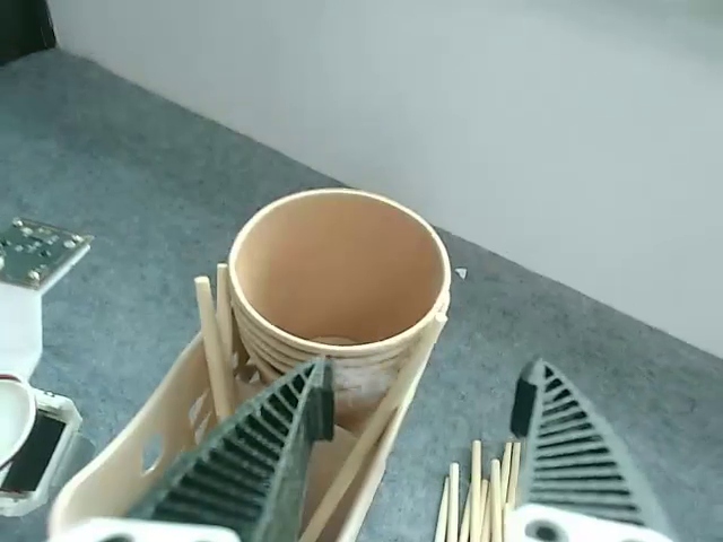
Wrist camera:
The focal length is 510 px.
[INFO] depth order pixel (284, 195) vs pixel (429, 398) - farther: Pixel (284, 195)
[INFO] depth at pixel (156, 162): 561 mm
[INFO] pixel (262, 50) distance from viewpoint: 515 mm
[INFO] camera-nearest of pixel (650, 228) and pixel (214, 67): Pixel (650, 228)
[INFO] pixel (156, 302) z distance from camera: 412 mm
